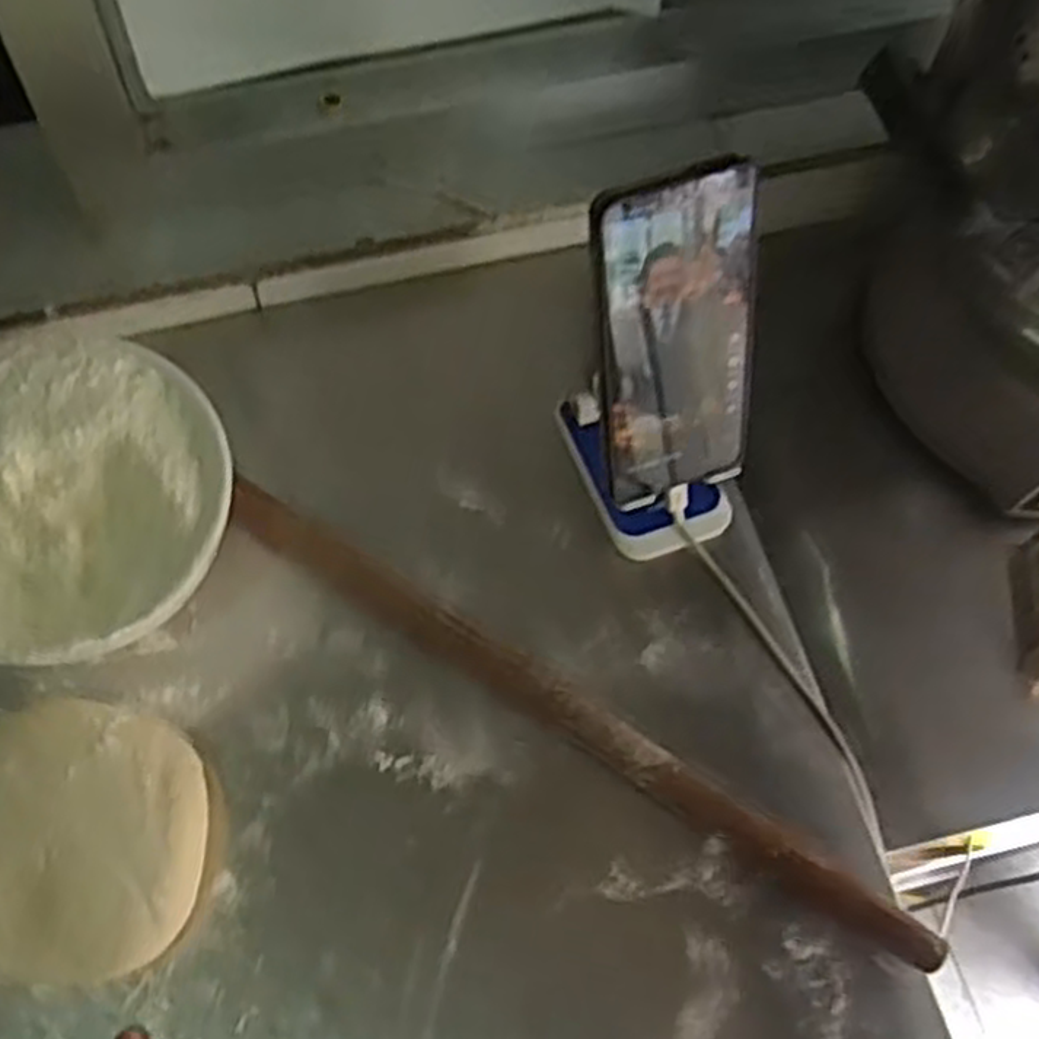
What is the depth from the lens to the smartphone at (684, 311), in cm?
51.6
